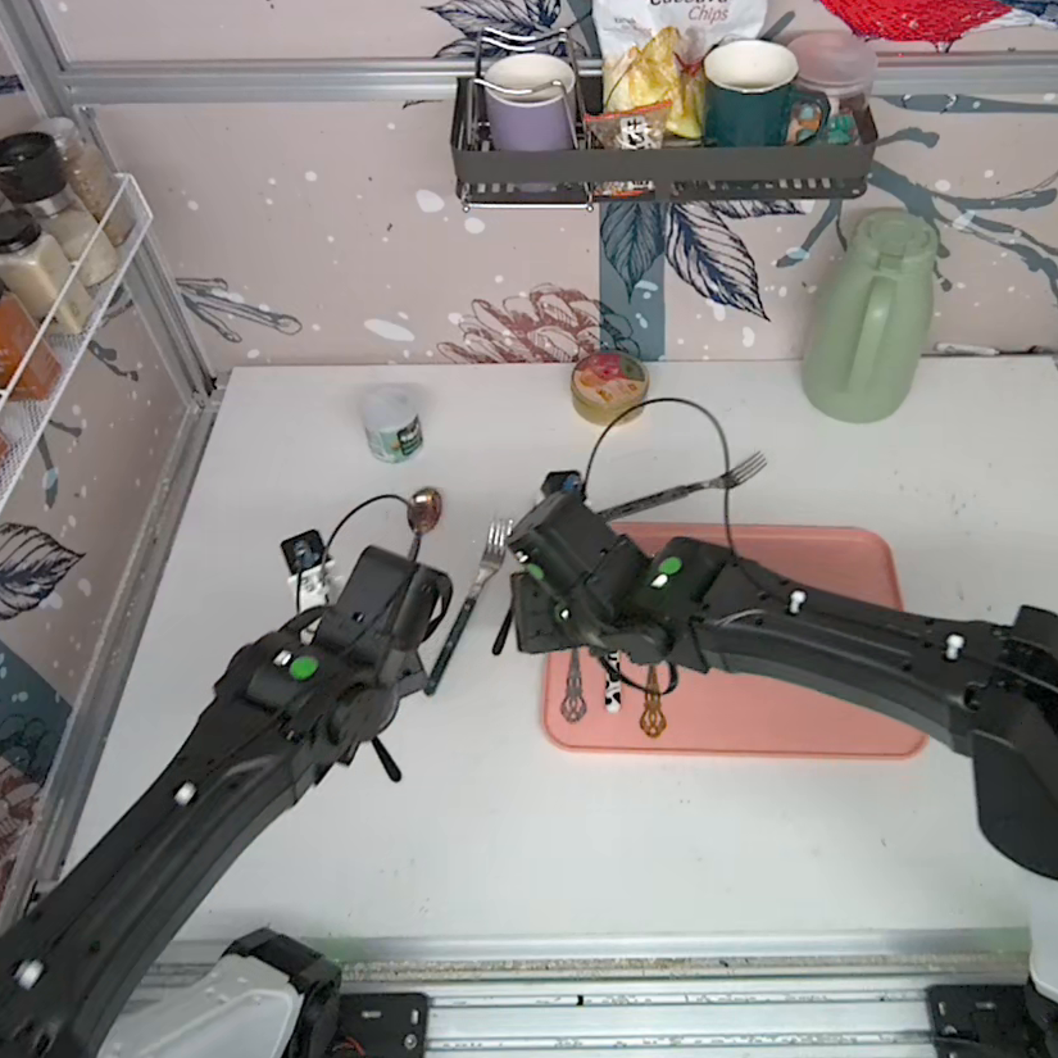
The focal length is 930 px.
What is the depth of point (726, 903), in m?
0.82
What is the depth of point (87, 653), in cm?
102.7
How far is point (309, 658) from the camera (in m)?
0.56
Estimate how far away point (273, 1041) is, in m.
0.62
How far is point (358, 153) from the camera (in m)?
1.04
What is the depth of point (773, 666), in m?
0.57
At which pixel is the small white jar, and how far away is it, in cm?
(394, 416), 111.2 cm
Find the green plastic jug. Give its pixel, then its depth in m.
(863, 346), 1.031 m
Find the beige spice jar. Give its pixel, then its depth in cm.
(26, 266), 77.0 cm
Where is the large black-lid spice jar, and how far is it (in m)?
(27, 167), 0.796 m
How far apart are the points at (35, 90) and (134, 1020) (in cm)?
84.6
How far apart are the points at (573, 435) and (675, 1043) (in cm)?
66.7
